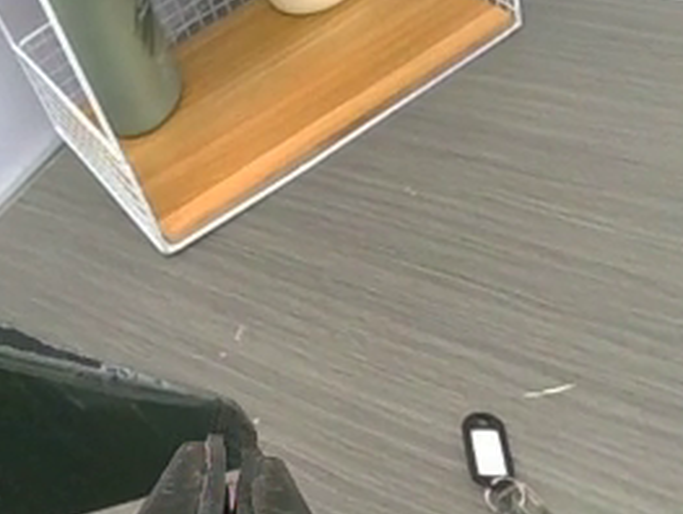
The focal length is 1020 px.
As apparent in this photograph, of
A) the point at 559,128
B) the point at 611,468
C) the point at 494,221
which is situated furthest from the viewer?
the point at 559,128

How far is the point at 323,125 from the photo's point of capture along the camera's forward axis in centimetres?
70.1

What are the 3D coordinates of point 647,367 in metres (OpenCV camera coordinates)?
(0.156, 0.057, 0.532)

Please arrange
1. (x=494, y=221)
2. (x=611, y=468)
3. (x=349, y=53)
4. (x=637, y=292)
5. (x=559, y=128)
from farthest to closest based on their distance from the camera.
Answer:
(x=349, y=53), (x=559, y=128), (x=494, y=221), (x=637, y=292), (x=611, y=468)

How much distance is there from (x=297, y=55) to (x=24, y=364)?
1.924ft

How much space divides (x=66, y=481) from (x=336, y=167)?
48.7 centimetres

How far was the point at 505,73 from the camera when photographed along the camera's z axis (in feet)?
2.351

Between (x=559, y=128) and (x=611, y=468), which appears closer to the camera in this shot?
(x=611, y=468)

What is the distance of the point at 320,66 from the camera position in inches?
29.37

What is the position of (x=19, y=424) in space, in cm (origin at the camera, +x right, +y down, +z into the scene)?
(-6.8, 3.5, 20.8)

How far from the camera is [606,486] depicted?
19.30 inches

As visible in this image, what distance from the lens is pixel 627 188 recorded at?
2.037 ft

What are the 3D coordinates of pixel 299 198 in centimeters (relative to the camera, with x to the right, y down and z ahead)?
(-2.8, -3.7, 67.6)

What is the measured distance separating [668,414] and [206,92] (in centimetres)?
41.0

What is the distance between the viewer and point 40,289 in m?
0.672

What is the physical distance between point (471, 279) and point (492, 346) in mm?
51

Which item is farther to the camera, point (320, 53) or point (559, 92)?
point (320, 53)

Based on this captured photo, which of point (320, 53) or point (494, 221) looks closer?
point (494, 221)

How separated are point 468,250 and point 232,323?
14.7 cm

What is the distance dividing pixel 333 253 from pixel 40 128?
0.330m

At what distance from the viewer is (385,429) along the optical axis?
1.766 ft

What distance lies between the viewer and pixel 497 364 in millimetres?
553

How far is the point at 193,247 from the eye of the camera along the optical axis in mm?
667
